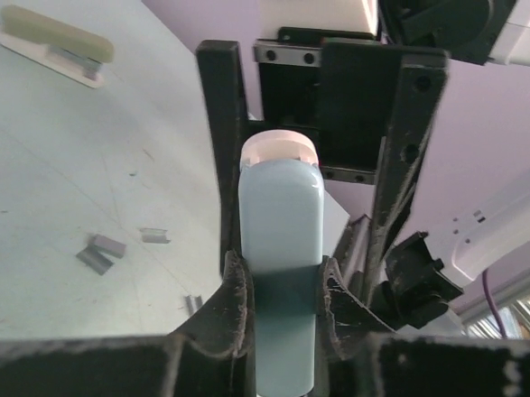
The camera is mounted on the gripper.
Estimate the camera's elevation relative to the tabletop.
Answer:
approximately 28.0 centimetres
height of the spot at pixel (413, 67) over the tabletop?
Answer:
approximately 27.4 centimetres
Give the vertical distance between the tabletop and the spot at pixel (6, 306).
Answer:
approximately 0.0 centimetres
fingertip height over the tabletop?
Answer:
approximately 19.8 centimetres
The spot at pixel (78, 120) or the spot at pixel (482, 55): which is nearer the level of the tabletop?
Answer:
the spot at pixel (78, 120)
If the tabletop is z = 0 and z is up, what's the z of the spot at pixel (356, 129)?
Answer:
approximately 23.1 centimetres
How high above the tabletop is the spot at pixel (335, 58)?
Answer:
approximately 25.1 centimetres
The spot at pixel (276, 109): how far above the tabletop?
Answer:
approximately 20.6 centimetres
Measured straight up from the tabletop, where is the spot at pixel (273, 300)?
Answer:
approximately 19.5 centimetres
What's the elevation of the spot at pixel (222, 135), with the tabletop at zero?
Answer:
approximately 18.6 centimetres
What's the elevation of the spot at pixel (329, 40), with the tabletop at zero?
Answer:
approximately 25.5 centimetres
